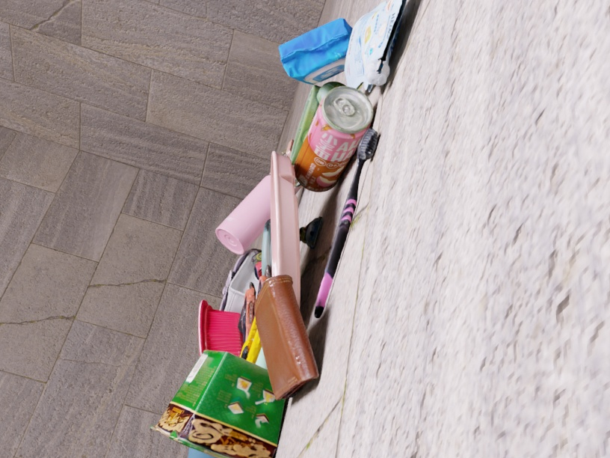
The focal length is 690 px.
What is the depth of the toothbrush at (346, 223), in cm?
65.4
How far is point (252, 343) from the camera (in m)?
0.777
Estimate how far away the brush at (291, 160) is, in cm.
117.9
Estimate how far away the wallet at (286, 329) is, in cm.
65.7
